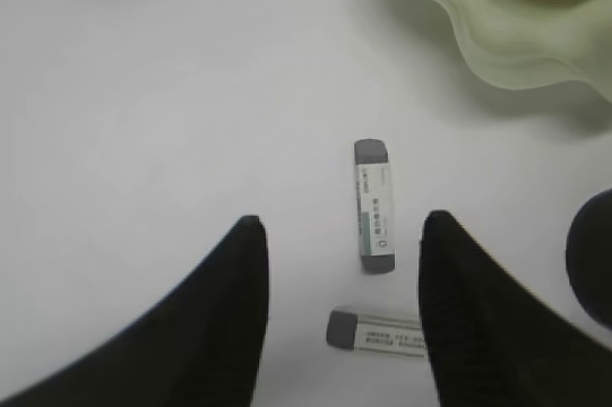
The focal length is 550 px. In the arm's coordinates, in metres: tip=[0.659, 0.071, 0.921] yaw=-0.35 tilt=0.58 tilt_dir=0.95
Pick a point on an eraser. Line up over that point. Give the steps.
Eraser: pixel (376, 209)
Going straight down, the gripper lands at: (288, 230)
Error right in the image ≈ 0.040 m
Error up in the image ≈ 0.009 m
Image right, in the arm's axes = (cos(yaw), sin(yaw)) = (cos(-0.35), sin(-0.35)) = (0.939, -0.343)
Image up, in the arm's axes = (-sin(yaw), cos(yaw)) = (0.343, 0.939)
Move = error right × image right + error up × image up = 0.040 × (0.939, -0.343) + 0.009 × (0.343, 0.939) = (0.041, -0.005) m
Goal = tip + move = (0.659, 0.071) + (0.041, -0.005) = (0.700, 0.066) m
Length of the move = √(0.041² + (-0.005)²) = 0.041 m
Lined up before moving (within 0.02 m)? 0.041 ≥ 0.02, so no
